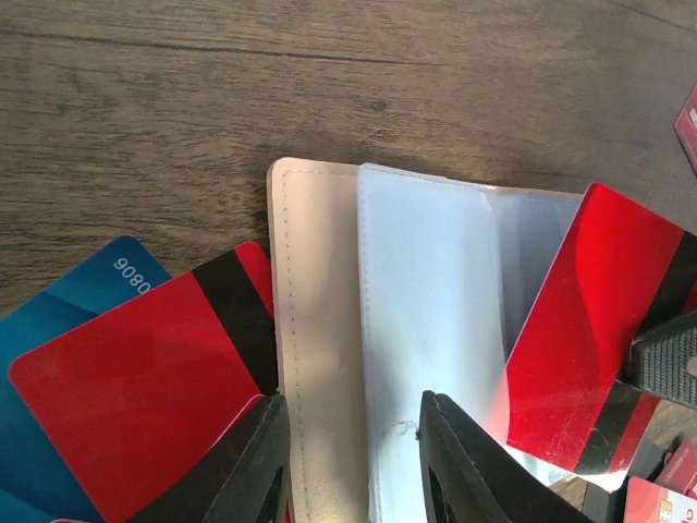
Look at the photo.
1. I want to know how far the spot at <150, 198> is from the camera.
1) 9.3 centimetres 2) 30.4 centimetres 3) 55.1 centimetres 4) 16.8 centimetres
1
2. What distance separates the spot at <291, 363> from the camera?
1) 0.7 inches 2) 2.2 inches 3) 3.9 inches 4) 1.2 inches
3
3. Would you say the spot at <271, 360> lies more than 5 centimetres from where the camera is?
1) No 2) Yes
2
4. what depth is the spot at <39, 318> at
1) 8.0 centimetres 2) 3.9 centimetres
1
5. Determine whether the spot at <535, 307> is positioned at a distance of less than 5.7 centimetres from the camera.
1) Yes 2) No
2
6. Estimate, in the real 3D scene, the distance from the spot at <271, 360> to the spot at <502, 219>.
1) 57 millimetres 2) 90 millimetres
2
